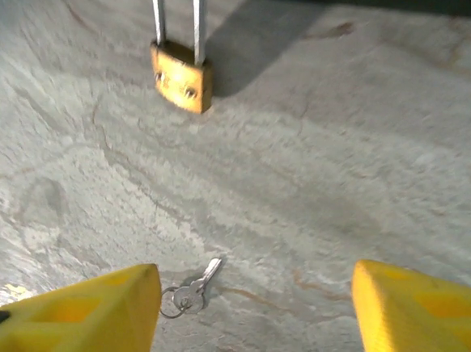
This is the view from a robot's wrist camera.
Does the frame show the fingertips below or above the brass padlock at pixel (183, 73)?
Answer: Below.
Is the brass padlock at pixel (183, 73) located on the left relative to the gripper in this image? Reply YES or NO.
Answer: YES.
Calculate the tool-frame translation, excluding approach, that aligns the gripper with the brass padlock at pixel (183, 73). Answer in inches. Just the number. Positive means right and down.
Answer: -1.3, -1.8
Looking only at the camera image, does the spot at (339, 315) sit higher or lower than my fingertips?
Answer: Lower.
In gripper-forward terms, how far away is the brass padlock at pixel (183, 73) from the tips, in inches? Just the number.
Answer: 2.8
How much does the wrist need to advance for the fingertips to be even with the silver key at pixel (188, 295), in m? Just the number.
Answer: 0.045
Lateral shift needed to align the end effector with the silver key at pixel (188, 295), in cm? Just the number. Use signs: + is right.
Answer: -3.5
